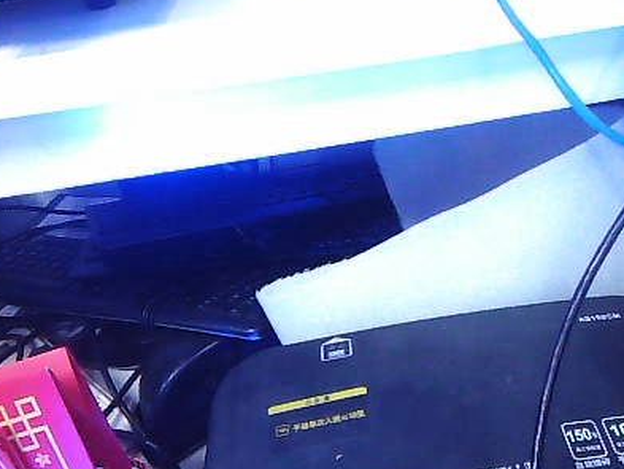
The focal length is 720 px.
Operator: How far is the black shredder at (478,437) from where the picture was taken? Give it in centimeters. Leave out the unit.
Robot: 43.0
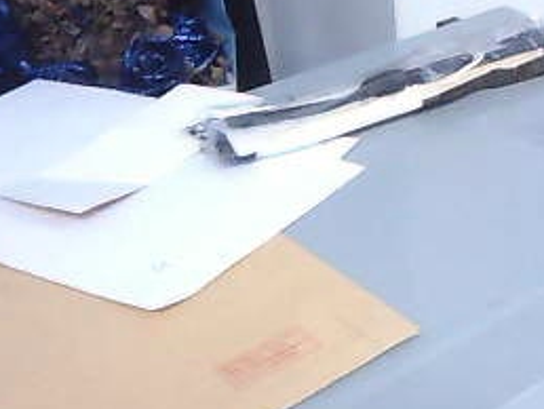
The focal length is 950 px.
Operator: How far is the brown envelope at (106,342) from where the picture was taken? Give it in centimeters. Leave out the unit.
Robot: 36.7
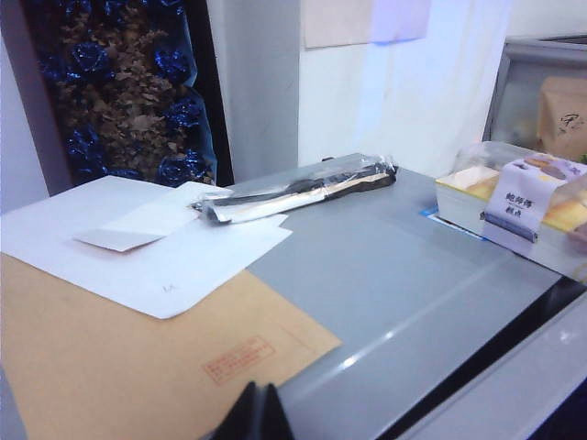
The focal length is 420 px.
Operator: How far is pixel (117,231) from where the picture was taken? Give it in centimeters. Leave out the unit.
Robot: 33.0
